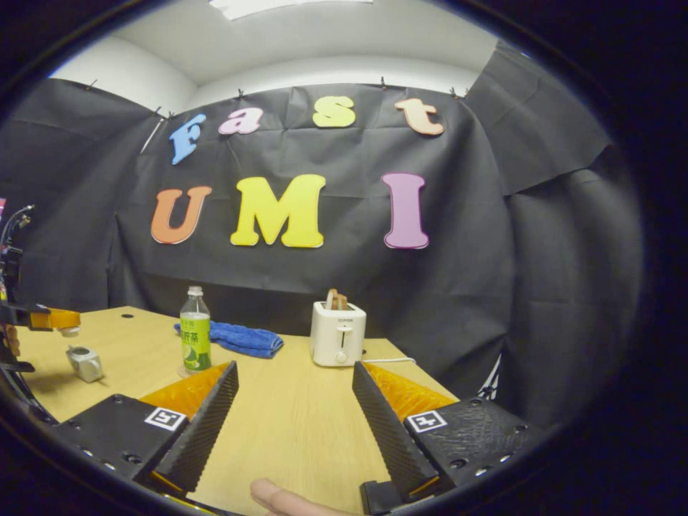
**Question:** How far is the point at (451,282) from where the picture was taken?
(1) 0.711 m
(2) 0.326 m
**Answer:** (1) 0.711 m

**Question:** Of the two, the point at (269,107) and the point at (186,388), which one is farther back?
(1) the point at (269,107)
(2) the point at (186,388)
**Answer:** (1) the point at (269,107)

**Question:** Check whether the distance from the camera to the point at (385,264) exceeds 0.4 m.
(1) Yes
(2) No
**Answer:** (1) Yes

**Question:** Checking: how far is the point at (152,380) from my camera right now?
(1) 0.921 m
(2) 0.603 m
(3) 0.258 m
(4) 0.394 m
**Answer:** (3) 0.258 m

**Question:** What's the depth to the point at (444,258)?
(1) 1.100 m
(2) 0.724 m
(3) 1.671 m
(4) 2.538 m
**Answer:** (2) 0.724 m

